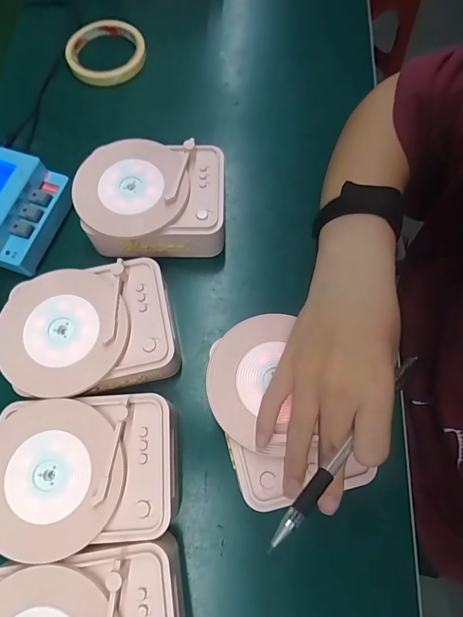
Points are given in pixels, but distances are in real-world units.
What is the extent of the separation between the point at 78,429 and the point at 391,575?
26.7 cm

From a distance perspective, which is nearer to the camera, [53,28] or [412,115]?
[412,115]

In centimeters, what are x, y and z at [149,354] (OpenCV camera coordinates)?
(-6.4, 3.6, 27.7)

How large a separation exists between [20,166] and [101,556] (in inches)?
13.05

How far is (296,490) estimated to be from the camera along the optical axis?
0.777 feet

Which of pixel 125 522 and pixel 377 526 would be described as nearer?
pixel 125 522

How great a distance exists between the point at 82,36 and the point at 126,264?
34.0 centimetres

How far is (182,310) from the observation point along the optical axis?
1.119 ft

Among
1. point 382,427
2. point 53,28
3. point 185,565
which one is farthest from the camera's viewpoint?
point 53,28

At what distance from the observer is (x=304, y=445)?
0.234 meters

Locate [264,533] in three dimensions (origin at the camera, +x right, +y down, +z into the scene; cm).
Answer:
(2.5, 17.5, 27.4)

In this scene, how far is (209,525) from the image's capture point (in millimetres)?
272

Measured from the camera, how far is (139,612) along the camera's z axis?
21.7 centimetres

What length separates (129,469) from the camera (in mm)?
245

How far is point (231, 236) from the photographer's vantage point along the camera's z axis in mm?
362

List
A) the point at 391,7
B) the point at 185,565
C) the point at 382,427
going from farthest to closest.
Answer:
the point at 391,7
the point at 185,565
the point at 382,427

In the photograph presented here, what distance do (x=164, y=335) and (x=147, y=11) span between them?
472 mm

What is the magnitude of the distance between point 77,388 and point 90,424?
28mm

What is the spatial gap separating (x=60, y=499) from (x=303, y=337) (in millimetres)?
195

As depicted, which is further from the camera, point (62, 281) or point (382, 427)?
point (62, 281)

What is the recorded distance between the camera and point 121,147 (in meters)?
0.335

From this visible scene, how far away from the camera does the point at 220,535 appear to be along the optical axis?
10.60 inches

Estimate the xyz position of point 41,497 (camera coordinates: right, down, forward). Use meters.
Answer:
(-0.127, 0.127, 0.234)
